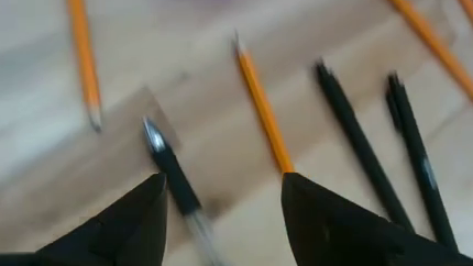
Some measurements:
**Question:** Which way, left or right, would the black pen at [397, 97] travel in the picture if someone kicked it straight away from the orange pencil at [263, 107]?
A. left B. right
**Answer:** B

**Question:** If the black pen at [397, 97] got shoved toward the orange pencil at [263, 107], would it move to the right from the camera's view?
A. no B. yes
**Answer:** A

